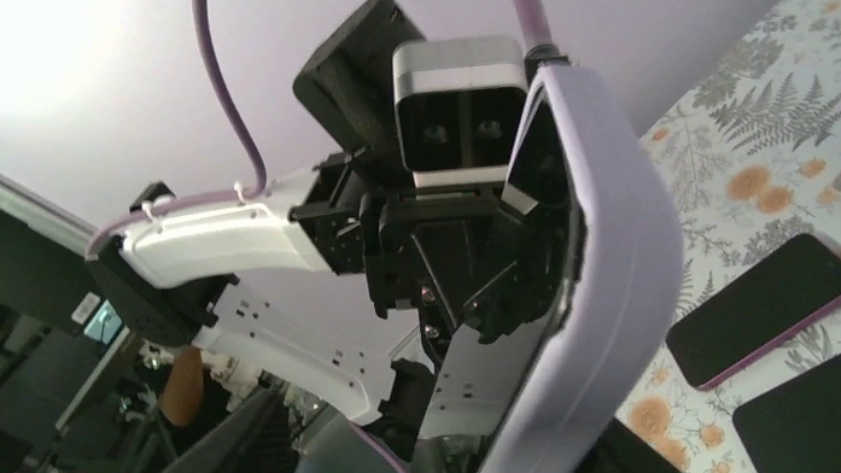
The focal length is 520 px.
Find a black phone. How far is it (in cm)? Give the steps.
Position in the image: (787, 291)
Edges: (678, 363), (838, 256)
Span in pixels = sqrt((838 - 678)^2 + (363 - 256)^2) = 192 px
Physical span: about 14.5 cm
Distance = focal length * physical span / span in pixels = 520 * 14.5 / 192 = 39.3 cm
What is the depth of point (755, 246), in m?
0.460
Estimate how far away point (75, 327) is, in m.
0.898
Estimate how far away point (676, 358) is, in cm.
45.3
